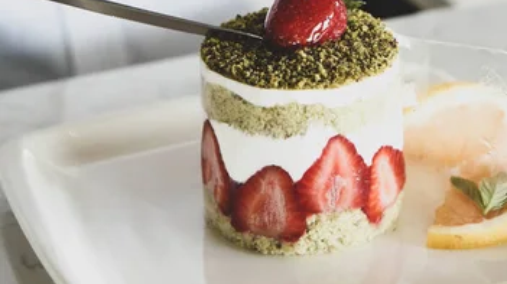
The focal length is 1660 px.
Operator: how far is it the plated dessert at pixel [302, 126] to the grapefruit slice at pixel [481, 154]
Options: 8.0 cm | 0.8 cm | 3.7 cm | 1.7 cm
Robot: 8.0 cm
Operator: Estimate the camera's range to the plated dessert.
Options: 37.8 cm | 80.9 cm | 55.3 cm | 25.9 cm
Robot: 55.3 cm
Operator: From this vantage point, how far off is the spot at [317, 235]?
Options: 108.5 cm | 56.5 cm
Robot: 56.5 cm
